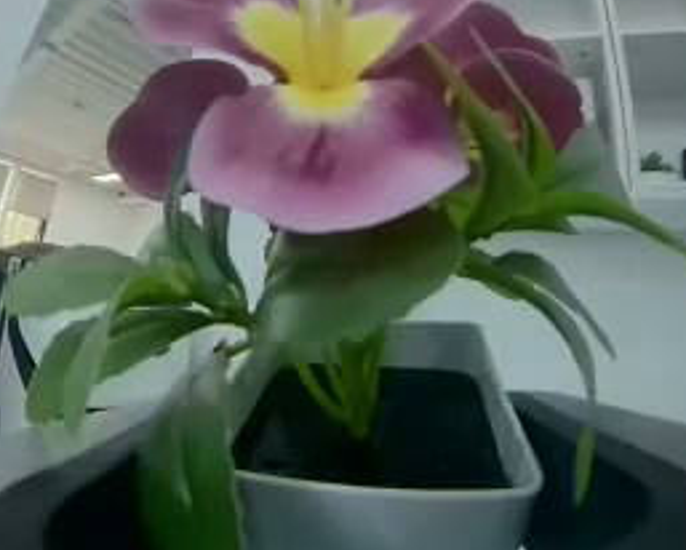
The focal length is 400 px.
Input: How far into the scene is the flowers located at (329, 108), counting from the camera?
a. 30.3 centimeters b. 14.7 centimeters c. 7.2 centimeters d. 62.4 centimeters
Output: c
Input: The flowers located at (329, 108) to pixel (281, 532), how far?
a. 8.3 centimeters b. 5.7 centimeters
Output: a
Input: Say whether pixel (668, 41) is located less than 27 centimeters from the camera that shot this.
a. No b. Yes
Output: a
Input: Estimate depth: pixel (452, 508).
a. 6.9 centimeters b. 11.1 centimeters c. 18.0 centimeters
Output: a
